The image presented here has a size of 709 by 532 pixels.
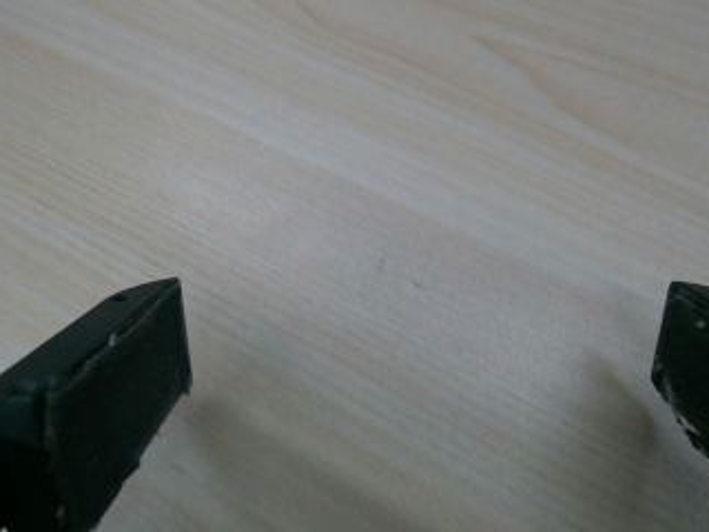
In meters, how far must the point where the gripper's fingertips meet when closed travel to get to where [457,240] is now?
0.034

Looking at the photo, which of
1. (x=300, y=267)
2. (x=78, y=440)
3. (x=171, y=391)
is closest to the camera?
(x=78, y=440)

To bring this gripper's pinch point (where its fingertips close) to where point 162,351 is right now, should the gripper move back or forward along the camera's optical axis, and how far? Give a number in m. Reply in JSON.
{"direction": "back", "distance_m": 0.028}

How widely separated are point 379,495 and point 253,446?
32 mm

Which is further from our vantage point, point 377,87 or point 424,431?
point 377,87

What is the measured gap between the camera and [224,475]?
0.368 feet

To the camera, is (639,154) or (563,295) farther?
(639,154)

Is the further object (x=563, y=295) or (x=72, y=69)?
(x=72, y=69)

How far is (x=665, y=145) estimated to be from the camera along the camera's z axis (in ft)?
0.494

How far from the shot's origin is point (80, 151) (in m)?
0.152

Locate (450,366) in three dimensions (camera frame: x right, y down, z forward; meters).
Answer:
(0.025, 0.026, 0.121)

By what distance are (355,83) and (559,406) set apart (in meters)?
0.121

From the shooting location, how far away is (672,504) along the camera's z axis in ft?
0.345

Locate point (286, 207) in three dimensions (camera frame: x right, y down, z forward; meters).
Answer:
(-0.020, -0.017, 0.144)

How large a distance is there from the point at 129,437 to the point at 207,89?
0.402 feet

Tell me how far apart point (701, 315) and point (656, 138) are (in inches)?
3.89

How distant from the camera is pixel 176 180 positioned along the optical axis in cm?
14.6

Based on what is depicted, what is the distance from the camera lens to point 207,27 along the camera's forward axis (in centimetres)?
17.5

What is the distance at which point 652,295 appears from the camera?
128mm

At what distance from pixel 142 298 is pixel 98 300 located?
2.44 inches

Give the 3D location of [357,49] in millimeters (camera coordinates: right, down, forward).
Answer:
(1, -78, 174)

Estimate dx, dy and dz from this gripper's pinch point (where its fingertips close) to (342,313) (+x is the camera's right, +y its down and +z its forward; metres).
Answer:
(-0.017, 0.004, 0.017)

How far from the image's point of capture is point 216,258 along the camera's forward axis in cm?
13.7

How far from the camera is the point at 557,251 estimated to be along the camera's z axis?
0.135m

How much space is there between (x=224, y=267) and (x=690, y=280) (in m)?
0.130

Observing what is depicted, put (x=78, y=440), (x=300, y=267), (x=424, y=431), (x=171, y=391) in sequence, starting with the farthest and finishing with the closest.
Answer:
1. (x=300, y=267)
2. (x=424, y=431)
3. (x=171, y=391)
4. (x=78, y=440)

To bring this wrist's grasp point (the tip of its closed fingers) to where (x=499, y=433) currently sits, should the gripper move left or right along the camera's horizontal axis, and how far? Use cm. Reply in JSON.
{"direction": "right", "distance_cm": 2.1}
